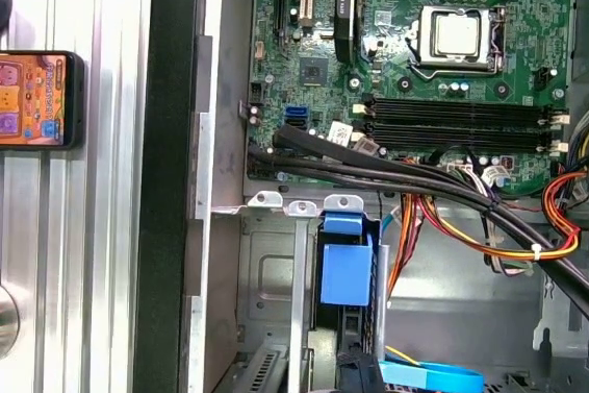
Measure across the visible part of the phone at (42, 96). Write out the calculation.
Physical size ≈ 7.8 cm
Edges: (42, 51), (42, 148)
Apparent size = 148 - 51 = 97 px
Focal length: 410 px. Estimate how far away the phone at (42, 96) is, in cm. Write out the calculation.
Depth = focal length · physical size / apparent size = 410 · 7.8 / 97 = 33.0 cm
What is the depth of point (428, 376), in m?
0.177
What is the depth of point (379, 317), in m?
0.191
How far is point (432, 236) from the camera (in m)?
0.337
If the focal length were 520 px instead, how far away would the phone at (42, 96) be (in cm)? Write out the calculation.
Depth = focal length · physical size / apparent size = 520 · 7.8 / 97 = 41.8 cm
